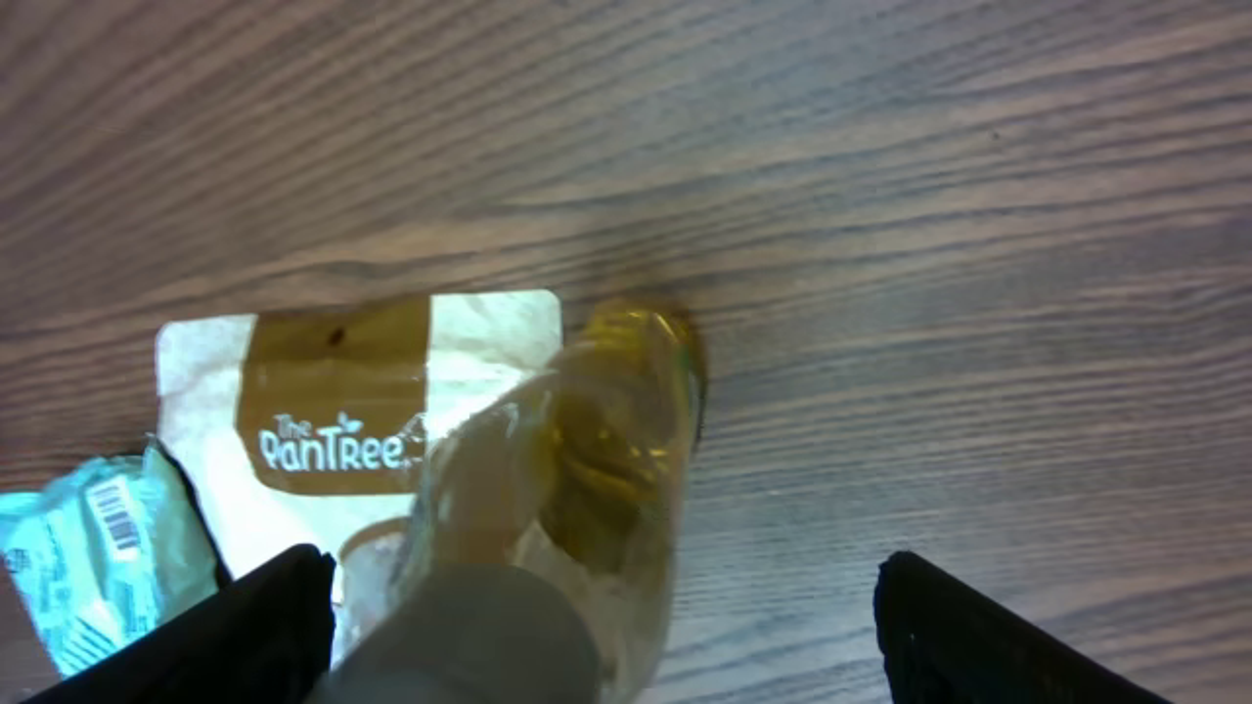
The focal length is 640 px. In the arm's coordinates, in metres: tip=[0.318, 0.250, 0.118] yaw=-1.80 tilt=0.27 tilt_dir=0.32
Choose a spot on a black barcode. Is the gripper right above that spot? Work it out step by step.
Black barcode: pixel (106, 495)
Where the gripper would land: (619, 582)
Offset right in the picture ~ -0.204 m
Offset up in the picture ~ -0.045 m (as if seen from straight overhead; perspective puts the point's pixel above the landing spot)
Picture right, in the arm's axes = (cos(yaw), sin(yaw)) = (cos(-1.80), sin(-1.80)) = (-0.227, -0.974)
Picture up, in the arm's axes = (-sin(yaw), cos(yaw)) = (0.974, -0.227)
Move = offset right * picture right + offset up * picture up = -0.204 * (-0.227, -0.974) + (-0.045) * (0.974, -0.227) = (0.002, 0.209) m
Target = tip + move = (0.318, 0.250) + (0.002, 0.209) = (0.320, 0.459) m
Distance to move = sqrt(0.002**2 + 0.209**2) = 0.209 m
Lined up (within 0.02 m)? 0.209 >= 0.02, so no
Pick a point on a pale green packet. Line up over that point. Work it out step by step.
Pale green packet: pixel (110, 564)
Where the gripper would land: (619, 582)
Offset right in the picture ~ -0.201 m
Offset up in the picture ~ -0.067 m (as if seen from straight overhead; perspective puts the point's pixel above the landing spot)
Picture right, in the arm's axes = (cos(yaw), sin(yaw)) = (cos(-1.80), sin(-1.80)) = (-0.227, -0.974)
Picture up, in the arm's axes = (-sin(yaw), cos(yaw)) = (0.974, -0.227)
Move = offset right * picture right + offset up * picture up = -0.201 * (-0.227, -0.974) + (-0.067) * (0.974, -0.227) = (-0.020, 0.211) m
Target = tip + move = (0.318, 0.250) + (-0.020, 0.211) = (0.298, 0.461) m
Distance to move = sqrt((-0.020)**2 + 0.211**2) = 0.212 m
Lined up before the move (within 0.02 m)? 0.212 >= 0.02, so no
